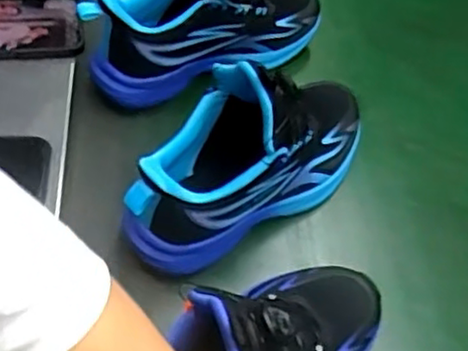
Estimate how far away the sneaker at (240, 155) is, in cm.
54.7
